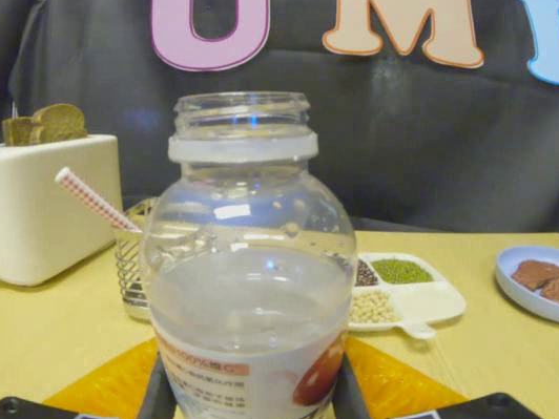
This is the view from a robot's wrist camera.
Could you tell me how far apart the surface at <541, 265> and the surface at <304, 59> really are? Reply in plain English. Just about 53.6 cm.
Going by depth from the camera, is the surface at <87, 418> the nearer one relative to the surface at <304, 59>? (yes/no) Yes
Tell me how far into the scene the surface at <218, 331> sits, measured from the camera. Reply in plain English. Roughly 8.2 cm.
which is nearer, the surface at <454, 69> or the surface at <541, 265>
Reply in plain English. The surface at <541, 265> is closer.
